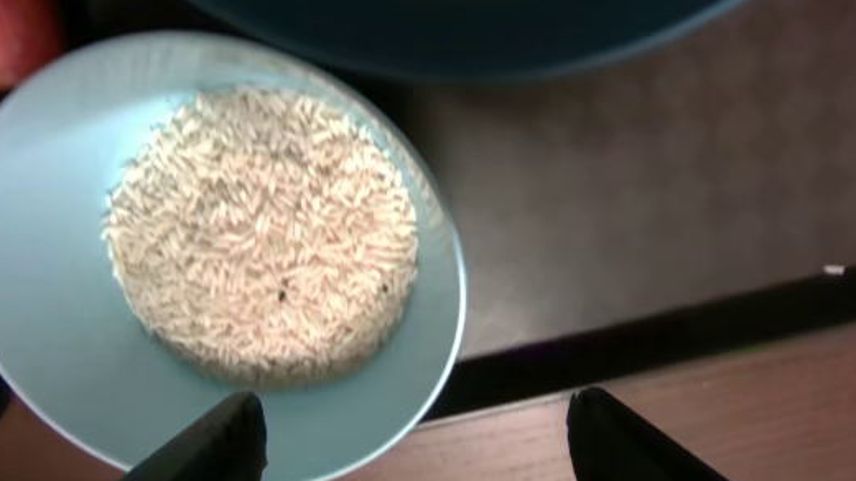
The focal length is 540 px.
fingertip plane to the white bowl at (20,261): 4.4 centimeters
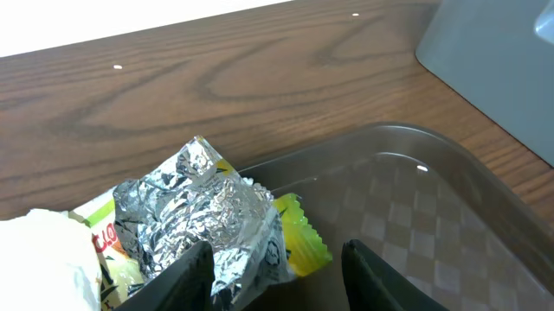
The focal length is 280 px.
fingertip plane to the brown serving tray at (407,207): 5.8 centimeters
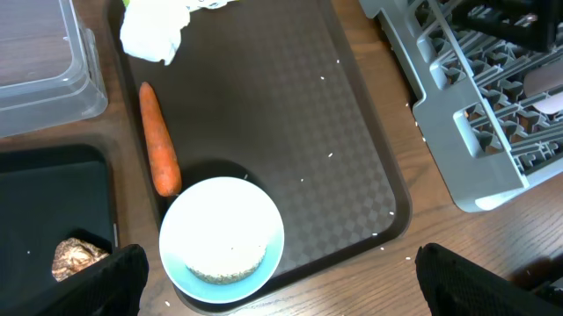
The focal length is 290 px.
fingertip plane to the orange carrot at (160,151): 20.6 centimeters
